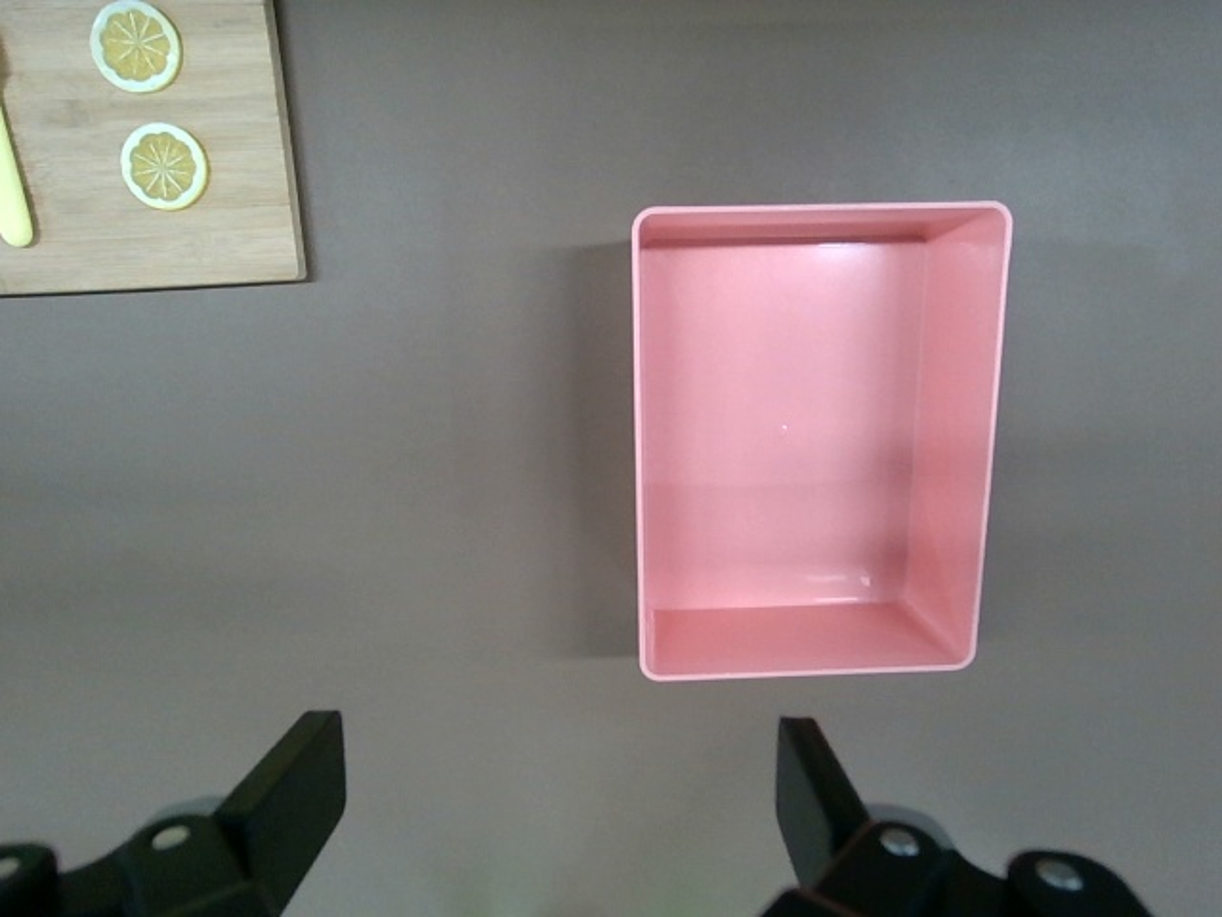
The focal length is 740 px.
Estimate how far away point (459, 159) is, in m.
0.542
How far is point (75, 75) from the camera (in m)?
0.515
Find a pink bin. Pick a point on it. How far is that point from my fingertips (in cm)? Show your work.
Where the fingertips would meet: pixel (567, 730), depth ≈ 16.4 cm
Pink bin: pixel (821, 342), depth ≈ 57.6 cm
Ahead = object depth − fingertip depth = 57.6 − 16.4 = 41.2 cm
Right of the fingertips ≈ 17.2 cm
Down from the fingertips ≈ -15.2 cm
Straight-line distance = √(ahead² + right² + down²) = √(41.2² + 17.2² + (-15.2)²) = 47.2 cm
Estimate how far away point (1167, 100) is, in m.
0.543
